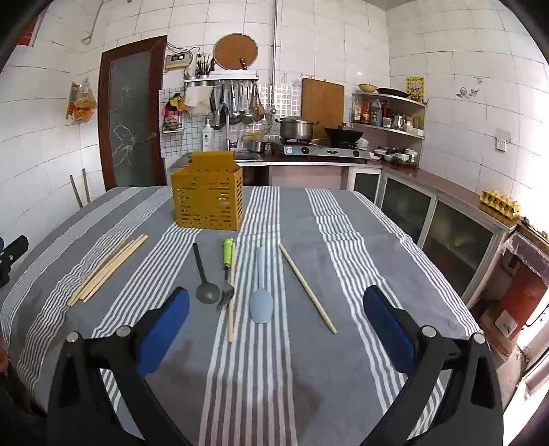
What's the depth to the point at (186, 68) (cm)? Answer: 122.9 cm.
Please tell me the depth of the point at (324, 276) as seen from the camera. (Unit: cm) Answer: 33.0 cm.
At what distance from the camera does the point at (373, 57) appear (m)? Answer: 1.530 m.
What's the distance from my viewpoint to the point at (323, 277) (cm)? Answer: 32.6 cm.
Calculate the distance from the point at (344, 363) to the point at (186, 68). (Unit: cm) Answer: 192.4 cm.
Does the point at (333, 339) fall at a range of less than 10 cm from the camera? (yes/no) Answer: No.
